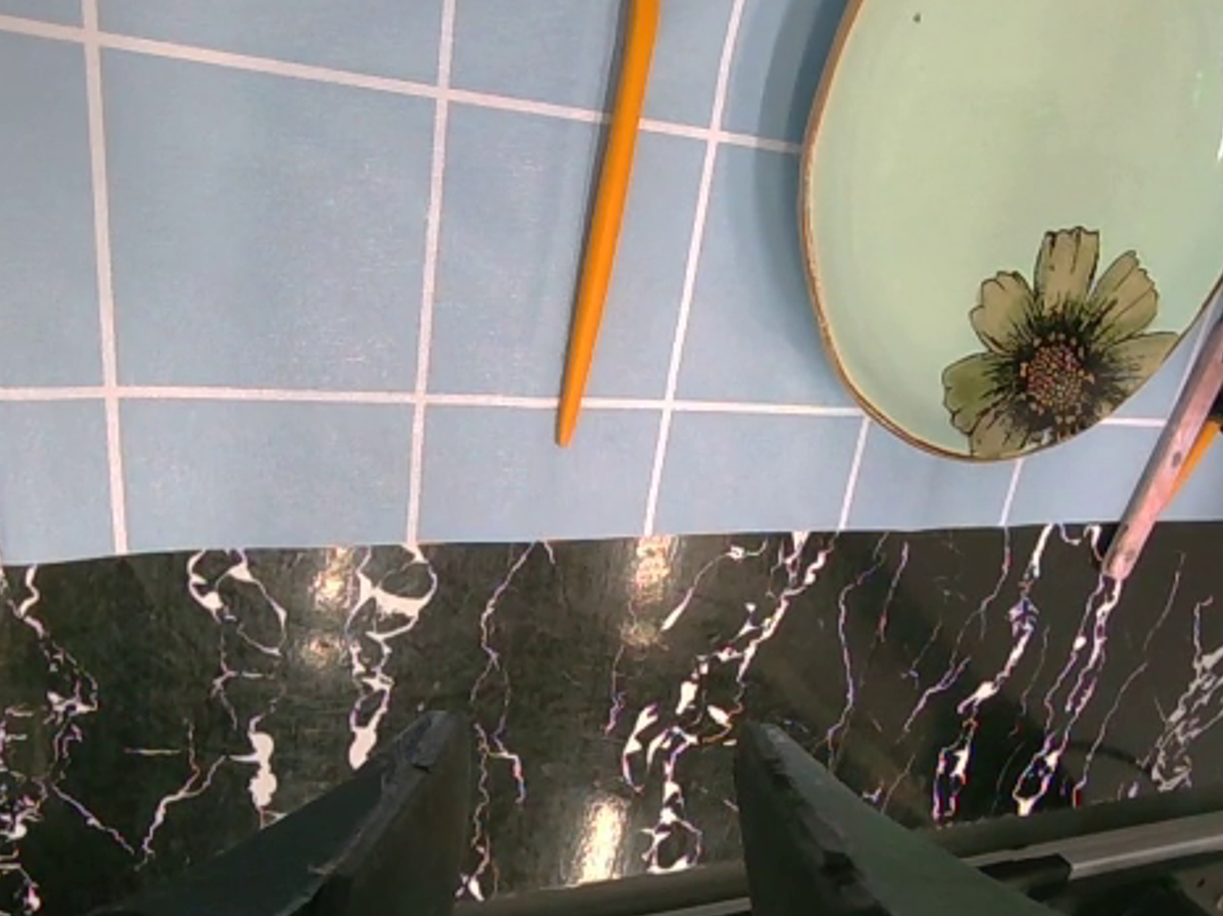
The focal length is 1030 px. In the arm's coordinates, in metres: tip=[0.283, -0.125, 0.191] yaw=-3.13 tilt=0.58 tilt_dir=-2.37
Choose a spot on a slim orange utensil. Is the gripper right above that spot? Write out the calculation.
Slim orange utensil: at (616, 180)
Going straight down, the gripper lands at: (341, 410)
Offset right in the picture ≈ 0.082 m
Offset up in the picture ≈ 0.060 m
Picture right, in the arm's axes = (cos(yaw), sin(yaw)) = (cos(-3.13), sin(-3.13)) = (-1.000, -0.012)
Picture up, in the arm's axes = (-sin(yaw), cos(yaw)) = (0.012, -1.000)
Move = offset right × picture right + offset up × picture up = 0.082 × (-1.000, -0.012) + 0.060 × (0.012, -1.000) = (-0.081, -0.061) m
Goal = tip + move = (0.283, -0.125) + (-0.081, -0.061) = (0.202, -0.186) m
Length of the move = √((-0.081)² + (-0.061)²) = 0.101 m
Lined up (within 0.02 m)? 0.101 ≥ 0.02, so no
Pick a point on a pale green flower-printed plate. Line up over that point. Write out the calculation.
Pale green flower-printed plate: at (1042, 135)
Going straight down, the gripper lands at: (341, 410)
Offset right in the picture ≈ 0.238 m
Offset up in the picture ≈ 0.071 m
Picture right, in the arm's axes = (cos(yaw), sin(yaw)) = (cos(-3.13), sin(-3.13)) = (-1.000, -0.012)
Picture up, in the arm's axes = (-sin(yaw), cos(yaw)) = (0.012, -1.000)
Move = offset right × picture right + offset up × picture up = 0.238 × (-1.000, -0.012) + 0.071 × (0.012, -1.000) = (-0.237, -0.074) m
Goal = tip + move = (0.283, -0.125) + (-0.237, -0.074) = (0.046, -0.199) m
Length of the move = √((-0.237)² + (-0.074)²) = 0.248 m
Already lined up (within 0.02 m)? 0.248 ≥ 0.02, so no
